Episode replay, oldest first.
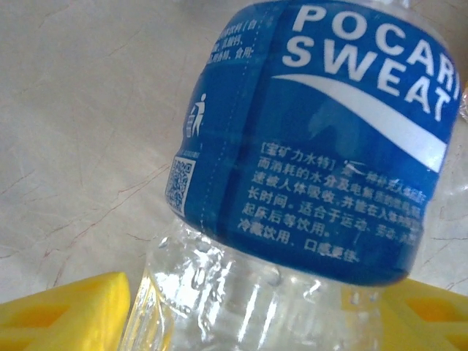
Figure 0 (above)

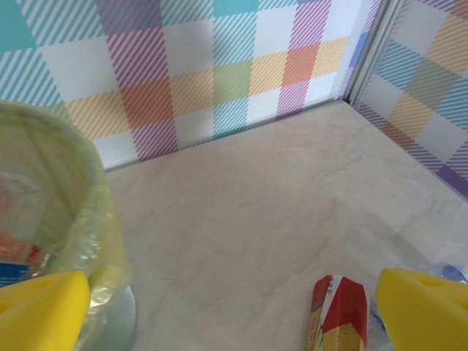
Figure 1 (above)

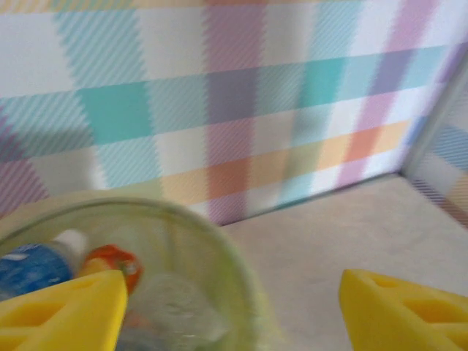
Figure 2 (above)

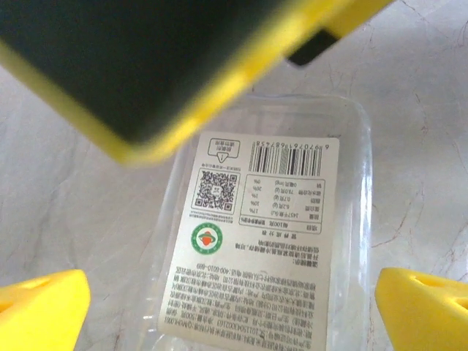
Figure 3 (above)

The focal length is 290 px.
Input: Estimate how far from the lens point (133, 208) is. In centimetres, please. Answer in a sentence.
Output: It's about 18.7 cm away.
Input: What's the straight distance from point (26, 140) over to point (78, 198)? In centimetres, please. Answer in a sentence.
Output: I'd say 8.3 cm.
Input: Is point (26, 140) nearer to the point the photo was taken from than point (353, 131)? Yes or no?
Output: no
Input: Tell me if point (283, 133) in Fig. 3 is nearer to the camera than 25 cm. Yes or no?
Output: yes
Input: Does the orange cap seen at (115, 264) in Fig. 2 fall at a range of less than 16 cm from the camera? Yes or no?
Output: no
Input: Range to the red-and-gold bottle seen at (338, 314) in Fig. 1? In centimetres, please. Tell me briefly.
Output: 35.8 cm, roughly.
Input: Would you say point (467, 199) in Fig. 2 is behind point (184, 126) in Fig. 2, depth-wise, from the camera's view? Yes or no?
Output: yes
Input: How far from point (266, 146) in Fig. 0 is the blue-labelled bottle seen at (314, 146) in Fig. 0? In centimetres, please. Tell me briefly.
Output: Roughly 0.9 cm.
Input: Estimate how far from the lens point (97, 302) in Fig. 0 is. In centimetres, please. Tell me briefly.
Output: Somewhere near 7.1 cm.
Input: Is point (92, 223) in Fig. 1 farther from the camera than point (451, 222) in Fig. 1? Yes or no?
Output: no
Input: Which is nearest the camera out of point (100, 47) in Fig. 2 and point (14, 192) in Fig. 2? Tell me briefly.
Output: Looks like point (100, 47) in Fig. 2.
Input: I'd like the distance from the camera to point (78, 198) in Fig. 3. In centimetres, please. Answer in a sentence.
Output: Its depth is about 20.0 cm.
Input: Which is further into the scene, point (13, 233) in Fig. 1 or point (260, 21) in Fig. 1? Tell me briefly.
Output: point (260, 21) in Fig. 1
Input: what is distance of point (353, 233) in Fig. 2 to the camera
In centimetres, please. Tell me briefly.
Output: 64.0 cm.
